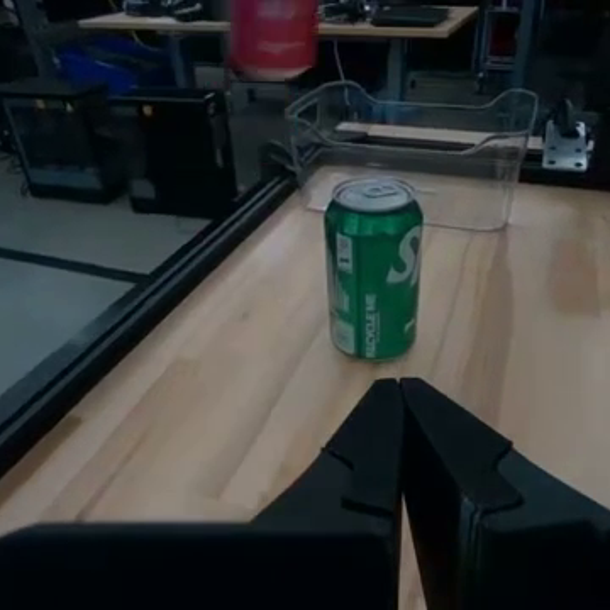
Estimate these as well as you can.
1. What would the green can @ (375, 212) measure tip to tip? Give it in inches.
5.0
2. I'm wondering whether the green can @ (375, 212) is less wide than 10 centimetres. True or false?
true
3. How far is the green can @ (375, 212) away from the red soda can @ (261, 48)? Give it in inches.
5.5
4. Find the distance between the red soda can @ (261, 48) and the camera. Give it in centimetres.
36.6
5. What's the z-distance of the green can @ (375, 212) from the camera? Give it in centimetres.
33.6
